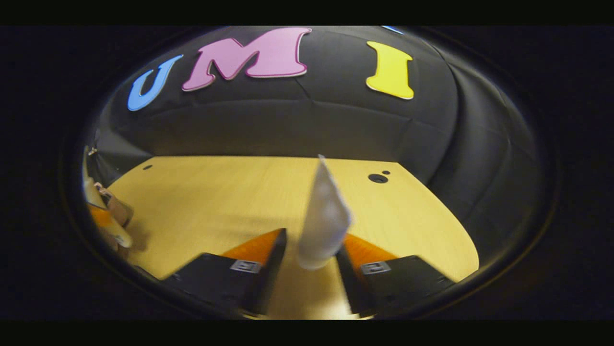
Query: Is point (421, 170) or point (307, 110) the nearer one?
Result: Point (307, 110)
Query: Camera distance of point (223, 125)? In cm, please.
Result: Approximately 37.2 cm
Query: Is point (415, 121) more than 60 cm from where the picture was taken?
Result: No
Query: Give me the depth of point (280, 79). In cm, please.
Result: Approximately 28.2 cm
